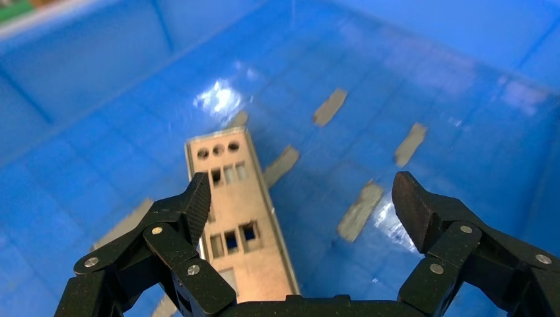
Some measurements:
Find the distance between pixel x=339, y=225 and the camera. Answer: That's 8.8 inches.
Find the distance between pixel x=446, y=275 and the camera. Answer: That's 3.2 inches.
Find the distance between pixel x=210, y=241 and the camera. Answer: That's 7.7 inches.
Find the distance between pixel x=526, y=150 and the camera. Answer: That's 10.1 inches.
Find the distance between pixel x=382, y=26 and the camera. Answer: That's 14.0 inches.
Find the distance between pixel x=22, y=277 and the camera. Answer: That's 7.8 inches.
